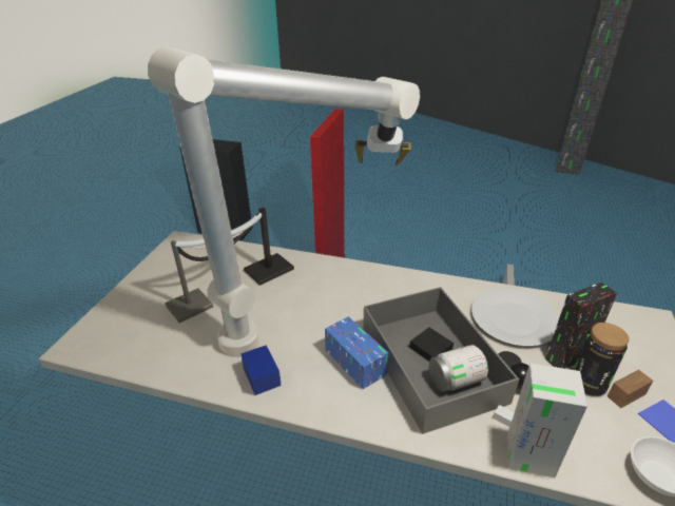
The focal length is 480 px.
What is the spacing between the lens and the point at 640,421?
0.93m

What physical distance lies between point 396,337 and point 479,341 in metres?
0.19

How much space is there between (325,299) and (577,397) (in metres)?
0.65

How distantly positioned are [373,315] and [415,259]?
5.655 ft

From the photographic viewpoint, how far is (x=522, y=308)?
3.928 feet

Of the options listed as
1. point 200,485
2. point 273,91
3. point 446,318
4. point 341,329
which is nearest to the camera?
point 273,91

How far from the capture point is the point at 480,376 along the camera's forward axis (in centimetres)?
97.1

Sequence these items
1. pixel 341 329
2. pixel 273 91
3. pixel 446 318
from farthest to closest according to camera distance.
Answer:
pixel 446 318, pixel 341 329, pixel 273 91

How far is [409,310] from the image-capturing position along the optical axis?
116.1cm

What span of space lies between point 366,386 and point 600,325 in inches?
18.80

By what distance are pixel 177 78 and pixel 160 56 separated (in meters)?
0.06

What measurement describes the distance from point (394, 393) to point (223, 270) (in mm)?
432

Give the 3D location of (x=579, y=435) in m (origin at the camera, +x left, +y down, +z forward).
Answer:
(-0.456, 0.345, 0.910)

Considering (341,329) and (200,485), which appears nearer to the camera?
(341,329)

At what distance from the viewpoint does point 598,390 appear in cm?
96.6

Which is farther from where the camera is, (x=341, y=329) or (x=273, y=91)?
(x=341, y=329)

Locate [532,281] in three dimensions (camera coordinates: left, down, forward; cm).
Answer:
(-105.9, 15.8, 262.8)

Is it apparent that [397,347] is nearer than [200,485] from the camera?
Yes

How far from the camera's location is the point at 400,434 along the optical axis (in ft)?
3.01

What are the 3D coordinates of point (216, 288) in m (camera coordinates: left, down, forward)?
(0.252, 0.074, 1.006)

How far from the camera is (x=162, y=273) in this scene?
1.34 meters

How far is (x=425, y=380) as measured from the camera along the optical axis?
3.343 ft

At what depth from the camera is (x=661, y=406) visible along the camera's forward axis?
0.96 m
